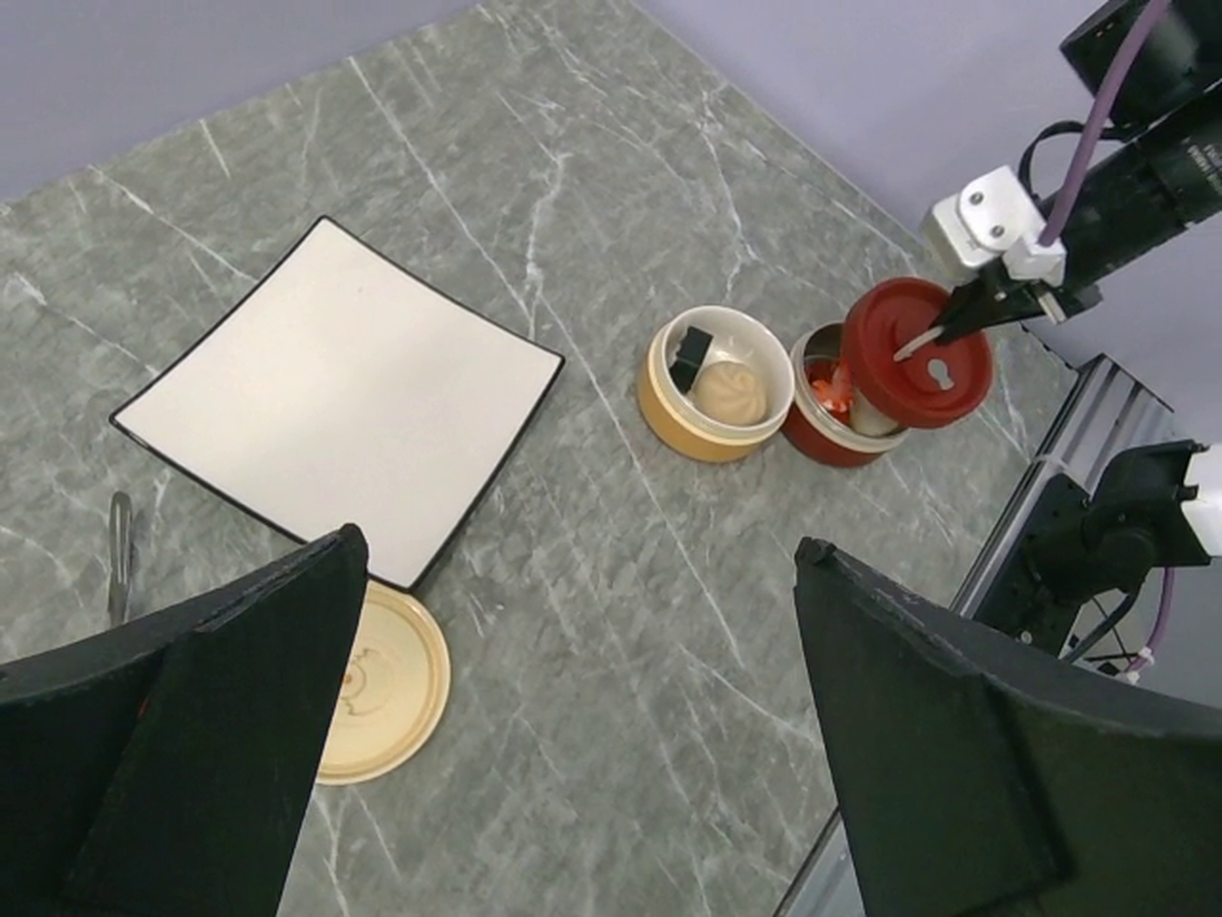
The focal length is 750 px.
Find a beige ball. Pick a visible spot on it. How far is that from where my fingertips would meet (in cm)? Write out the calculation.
Where the fingertips would meet: at (578, 552), depth ~ 14.9 cm
Beige ball: at (730, 396), depth ~ 56.2 cm
Forward = object depth - fingertip depth = 56.2 - 14.9 = 41.3 cm
Right of the fingertips ~ 9.7 cm
Down from the fingertips ~ -6.8 cm
Total distance = sqrt(forward**2 + right**2 + down**2) = sqrt(41.3**2 + 9.7**2 + (-6.8)**2) = 43.0 cm
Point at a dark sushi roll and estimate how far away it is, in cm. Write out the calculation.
Pixel: (690, 350)
Opposite edges: (677, 387), (700, 330)
Size in the image = sqrt((700 - 677)**2 + (387 - 330)**2) = 61 px
Real size ~ 4.6 cm
Depth = focal length * real size / size in the image = 750 * 4.6 / 61 = 56.6 cm
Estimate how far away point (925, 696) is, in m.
0.089
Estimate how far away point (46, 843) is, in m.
0.067
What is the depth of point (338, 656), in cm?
13.5
